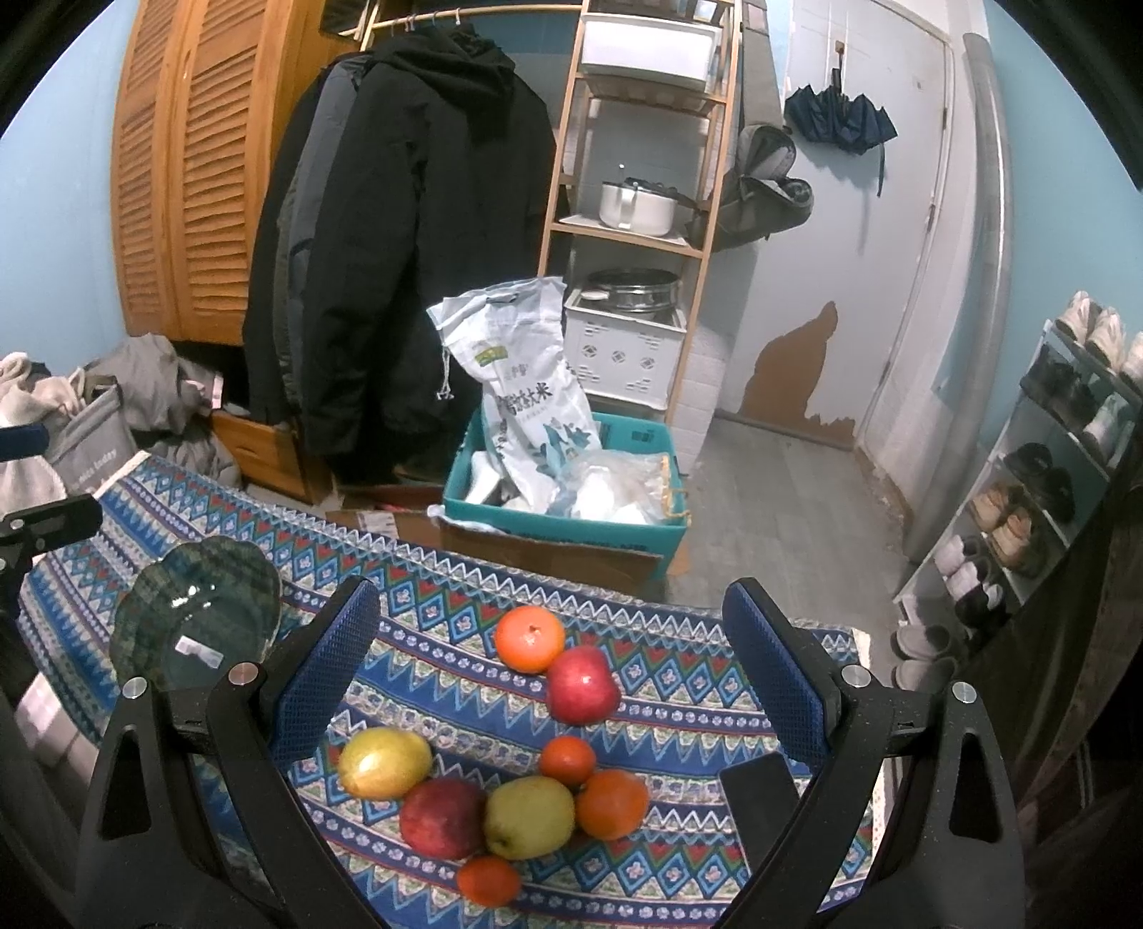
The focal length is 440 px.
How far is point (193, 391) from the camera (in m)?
0.79
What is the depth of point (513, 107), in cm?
67.0
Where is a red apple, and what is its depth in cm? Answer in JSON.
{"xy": [585, 694], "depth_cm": 32.7}
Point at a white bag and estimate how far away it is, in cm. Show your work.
Location: (506, 330)
Endpoints: (491, 287), (567, 461)
Apparent size = sqrt((567 - 491)**2 + (461 - 287)**2) = 190 px
Actual size ~ 28.4 cm
Distance from the camera = focal length * actual size / apparent size = 440 * 28.4 / 190 = 65.8 cm
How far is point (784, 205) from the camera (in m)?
0.60
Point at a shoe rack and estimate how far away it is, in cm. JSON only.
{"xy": [919, 604], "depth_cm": 87.0}
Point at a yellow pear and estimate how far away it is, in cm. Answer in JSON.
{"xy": [383, 762], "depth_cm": 25.2}
